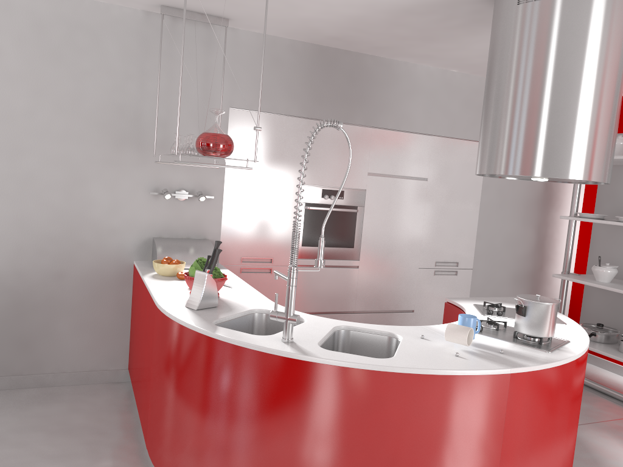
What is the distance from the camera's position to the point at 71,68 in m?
3.52

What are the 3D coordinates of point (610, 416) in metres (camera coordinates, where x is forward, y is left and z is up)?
(4.00, -2.21, -1.36)

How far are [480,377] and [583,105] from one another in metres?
1.33

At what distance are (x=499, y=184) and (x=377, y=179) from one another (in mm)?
1300

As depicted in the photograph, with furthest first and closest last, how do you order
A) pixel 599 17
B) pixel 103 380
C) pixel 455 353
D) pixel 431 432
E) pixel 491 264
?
pixel 491 264 > pixel 103 380 > pixel 599 17 > pixel 455 353 > pixel 431 432

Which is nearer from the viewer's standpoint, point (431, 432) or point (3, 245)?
point (431, 432)

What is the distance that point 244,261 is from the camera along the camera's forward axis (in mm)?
4151

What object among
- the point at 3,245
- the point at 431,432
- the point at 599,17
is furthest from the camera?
the point at 3,245

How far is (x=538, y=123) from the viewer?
2489 millimetres

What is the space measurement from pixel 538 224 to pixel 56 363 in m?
4.38

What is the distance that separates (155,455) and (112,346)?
1.41 meters

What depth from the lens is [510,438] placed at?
7.06ft

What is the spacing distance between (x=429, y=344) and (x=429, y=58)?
2744 mm

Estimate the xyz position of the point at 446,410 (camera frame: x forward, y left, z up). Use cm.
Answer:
(205, -51, -67)

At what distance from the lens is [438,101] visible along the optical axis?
183 inches

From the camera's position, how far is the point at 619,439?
3608mm

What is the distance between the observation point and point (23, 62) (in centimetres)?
342

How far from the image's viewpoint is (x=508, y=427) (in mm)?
2141

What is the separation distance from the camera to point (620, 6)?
244 cm

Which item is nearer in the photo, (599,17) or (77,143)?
(599,17)

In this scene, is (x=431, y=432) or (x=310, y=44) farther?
(x=310, y=44)

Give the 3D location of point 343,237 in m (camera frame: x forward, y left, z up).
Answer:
(4.45, -0.26, -0.03)

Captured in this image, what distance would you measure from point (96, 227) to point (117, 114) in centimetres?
78
